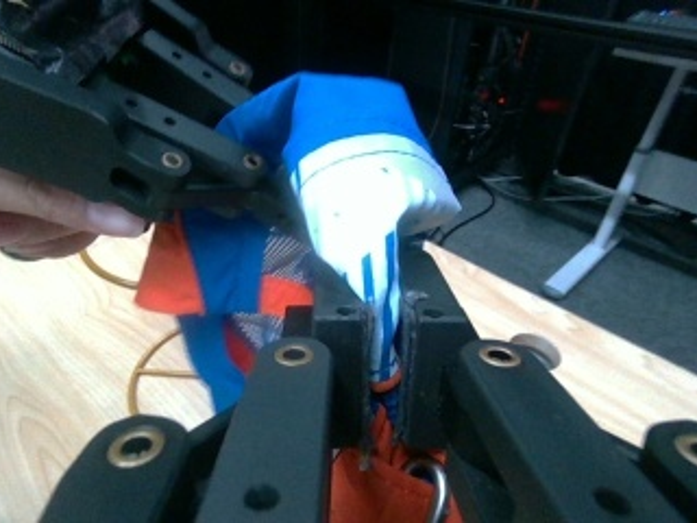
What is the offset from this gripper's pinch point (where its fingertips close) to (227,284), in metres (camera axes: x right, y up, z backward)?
(-0.043, -0.001, -0.044)

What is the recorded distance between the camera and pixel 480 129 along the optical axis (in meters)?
1.93

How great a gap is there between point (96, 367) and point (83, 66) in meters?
0.39

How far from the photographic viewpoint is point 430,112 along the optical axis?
1622mm

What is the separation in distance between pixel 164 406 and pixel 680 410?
0.46 m

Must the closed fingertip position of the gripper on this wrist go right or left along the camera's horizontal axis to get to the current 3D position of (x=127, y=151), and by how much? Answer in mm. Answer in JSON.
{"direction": "left", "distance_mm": 54}

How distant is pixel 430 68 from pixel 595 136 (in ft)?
2.68

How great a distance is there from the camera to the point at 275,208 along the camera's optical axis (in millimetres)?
138

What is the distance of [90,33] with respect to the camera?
0.390 ft

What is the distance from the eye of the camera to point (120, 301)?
1.638 ft

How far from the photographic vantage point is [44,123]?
0.332 feet

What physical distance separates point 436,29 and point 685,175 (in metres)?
0.87

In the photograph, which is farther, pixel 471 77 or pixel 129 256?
pixel 471 77

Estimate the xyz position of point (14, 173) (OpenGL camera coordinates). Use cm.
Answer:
(-8.5, 2.2, -11.4)

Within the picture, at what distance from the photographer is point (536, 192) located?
173.2cm

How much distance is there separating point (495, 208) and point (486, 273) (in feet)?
4.74

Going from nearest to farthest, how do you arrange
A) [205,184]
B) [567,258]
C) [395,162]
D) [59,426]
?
[395,162]
[205,184]
[59,426]
[567,258]

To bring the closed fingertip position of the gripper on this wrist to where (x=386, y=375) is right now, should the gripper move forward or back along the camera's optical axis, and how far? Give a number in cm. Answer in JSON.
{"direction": "back", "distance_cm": 2.6}

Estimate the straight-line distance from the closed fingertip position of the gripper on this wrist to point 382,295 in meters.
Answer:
0.03

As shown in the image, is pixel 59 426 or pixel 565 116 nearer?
pixel 59 426

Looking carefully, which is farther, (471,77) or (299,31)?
(471,77)

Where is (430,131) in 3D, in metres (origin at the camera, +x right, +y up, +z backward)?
(0.280, 0.448, -1.655)

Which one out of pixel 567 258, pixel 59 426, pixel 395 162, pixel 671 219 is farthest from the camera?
pixel 671 219

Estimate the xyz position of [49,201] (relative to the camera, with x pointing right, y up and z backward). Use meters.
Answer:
(-0.078, 0.016, -0.119)

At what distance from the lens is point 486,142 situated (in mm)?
1998

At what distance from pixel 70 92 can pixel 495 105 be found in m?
2.06

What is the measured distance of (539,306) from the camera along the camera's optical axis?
0.54 meters
